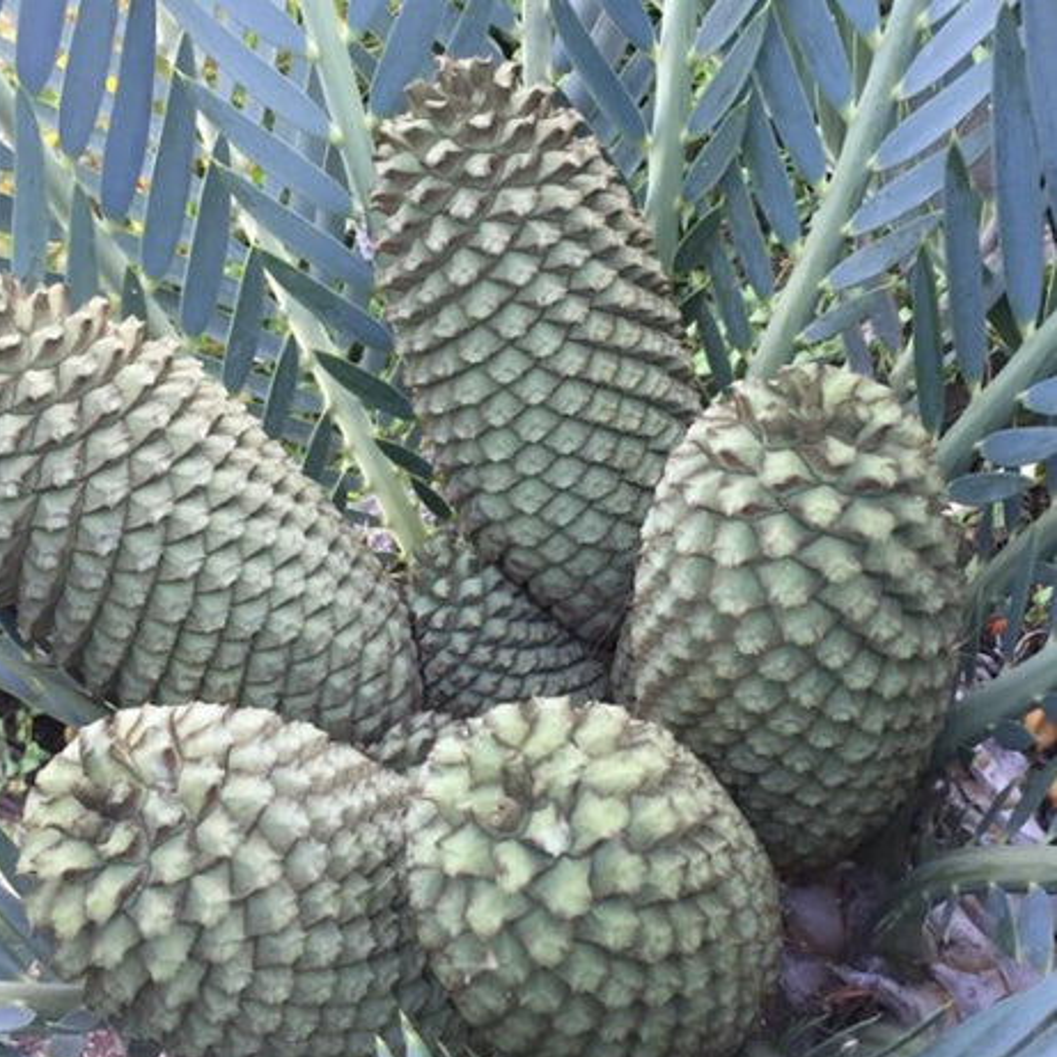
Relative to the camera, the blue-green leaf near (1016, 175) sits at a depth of 130 cm.
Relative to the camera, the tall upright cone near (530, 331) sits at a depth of 134 cm.
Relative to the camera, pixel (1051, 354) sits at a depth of 136 cm.
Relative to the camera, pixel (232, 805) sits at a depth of 121 cm.
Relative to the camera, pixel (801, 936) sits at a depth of 141 cm.
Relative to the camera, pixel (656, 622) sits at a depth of 128 cm.
